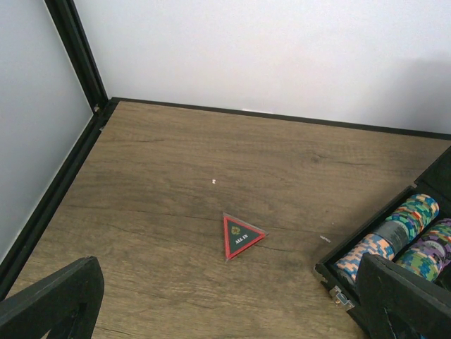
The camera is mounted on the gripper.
Laterally, the triangular marker seen at x=242, y=234 lies away from the gripper tips by 2 cm to the right.
Only counting the approach direction, the triangular marker seen at x=242, y=234 is forward of the fingertip plane by 23 cm.
